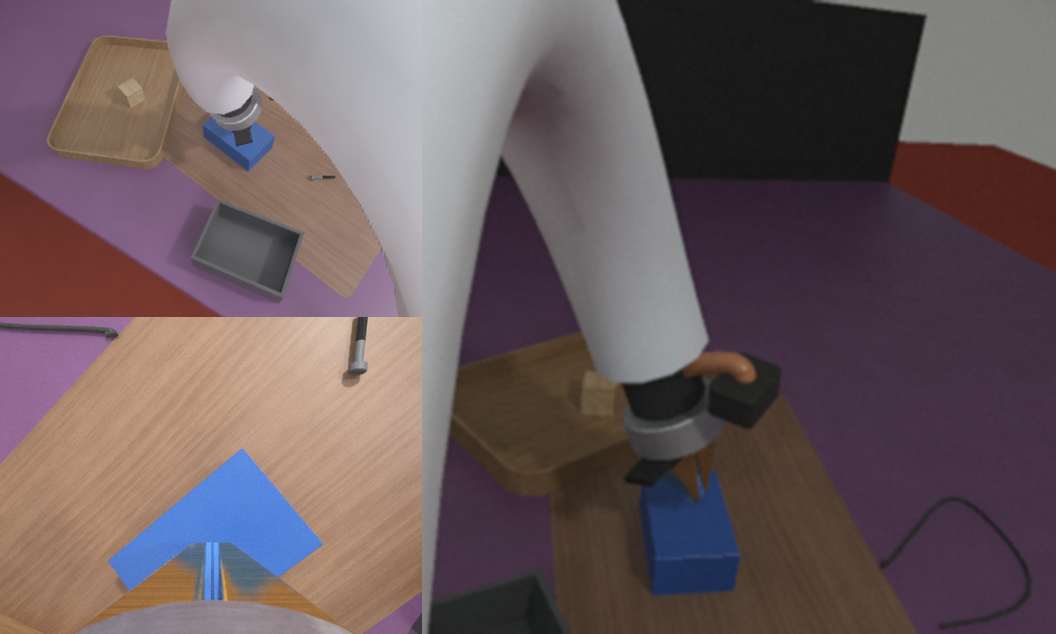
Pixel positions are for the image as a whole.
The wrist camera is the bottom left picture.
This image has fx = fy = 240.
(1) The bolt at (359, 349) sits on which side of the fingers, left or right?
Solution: right
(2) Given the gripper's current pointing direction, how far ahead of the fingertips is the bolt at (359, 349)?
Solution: approx. 6.9 centimetres
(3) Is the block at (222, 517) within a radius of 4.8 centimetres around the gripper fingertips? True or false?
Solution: true
